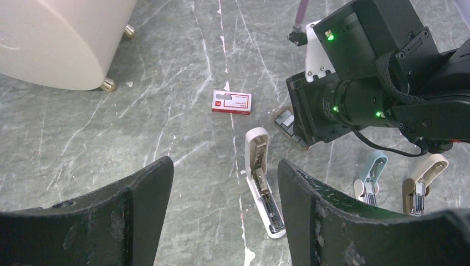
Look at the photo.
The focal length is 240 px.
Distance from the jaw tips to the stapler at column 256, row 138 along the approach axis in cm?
10.6cm.
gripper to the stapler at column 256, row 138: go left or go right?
Right.
